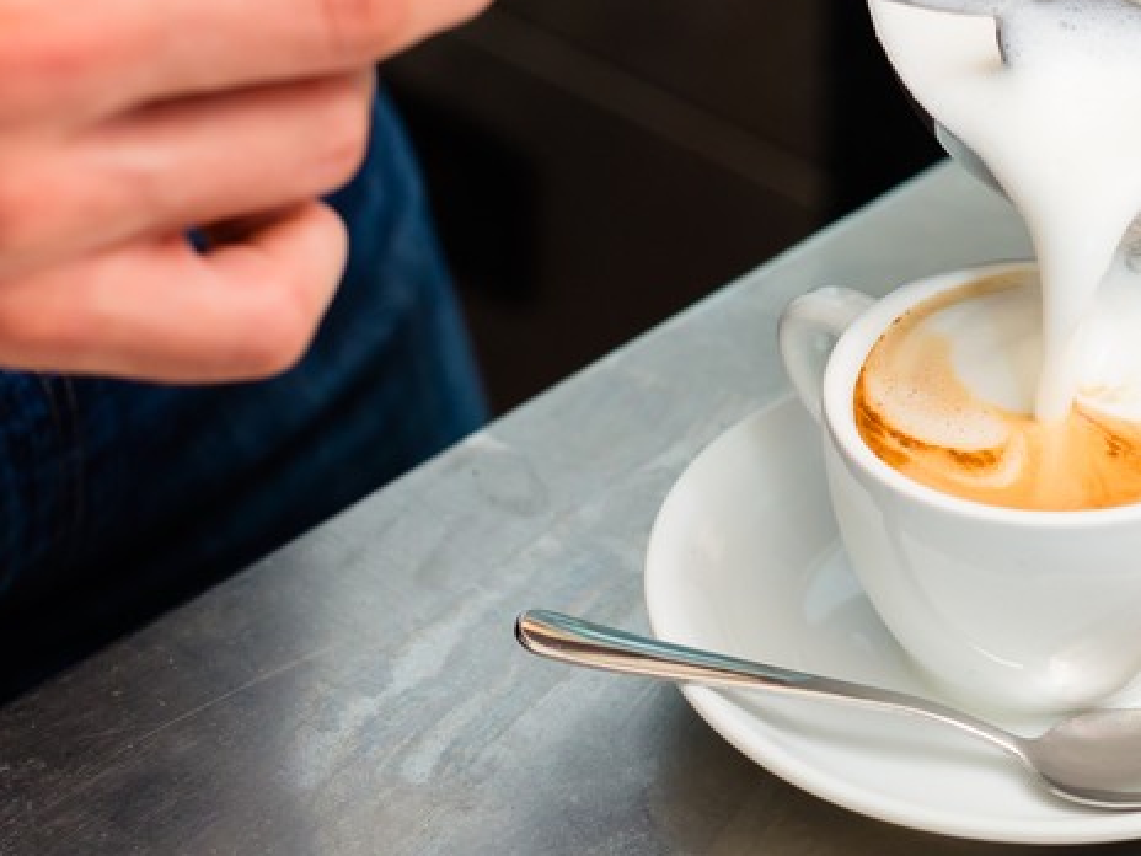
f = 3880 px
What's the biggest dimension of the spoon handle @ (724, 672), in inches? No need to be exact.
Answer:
Approx. 4 inches.
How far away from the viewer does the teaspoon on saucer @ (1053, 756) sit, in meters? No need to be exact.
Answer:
Approx. 0.70 meters.
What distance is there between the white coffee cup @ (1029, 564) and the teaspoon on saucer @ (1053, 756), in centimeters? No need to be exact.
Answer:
Approx. 4 centimeters.
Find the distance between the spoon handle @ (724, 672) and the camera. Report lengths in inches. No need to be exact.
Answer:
Approx. 27 inches.
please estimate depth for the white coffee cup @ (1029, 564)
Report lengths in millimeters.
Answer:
Approx. 691 millimeters.
